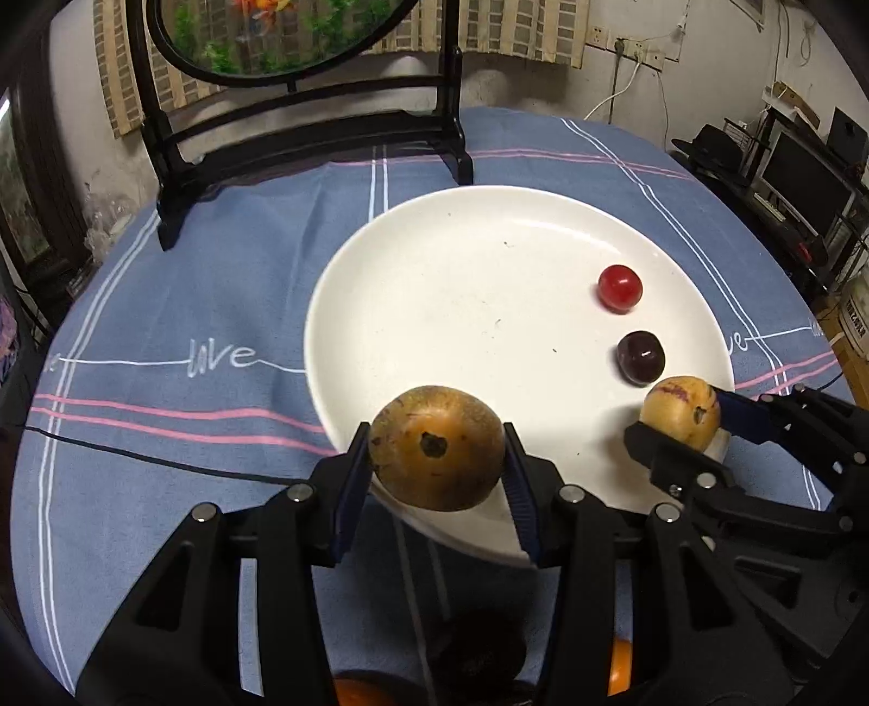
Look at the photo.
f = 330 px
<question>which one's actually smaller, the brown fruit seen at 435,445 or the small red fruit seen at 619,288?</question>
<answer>the small red fruit</answer>
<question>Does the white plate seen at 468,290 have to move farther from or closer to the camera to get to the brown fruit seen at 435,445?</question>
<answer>closer</answer>
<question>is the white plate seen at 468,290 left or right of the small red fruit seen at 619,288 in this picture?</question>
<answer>left</answer>
